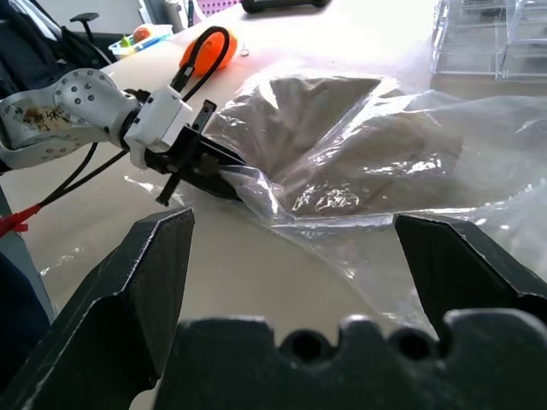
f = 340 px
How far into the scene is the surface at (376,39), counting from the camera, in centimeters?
47.1 centimeters
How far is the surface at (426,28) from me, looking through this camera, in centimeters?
46.1 centimeters
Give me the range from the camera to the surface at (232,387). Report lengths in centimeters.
4.2 centimeters
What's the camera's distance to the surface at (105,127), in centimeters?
29.4 centimeters
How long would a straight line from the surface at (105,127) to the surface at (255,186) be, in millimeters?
144 millimeters
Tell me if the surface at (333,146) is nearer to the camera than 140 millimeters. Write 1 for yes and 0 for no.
0
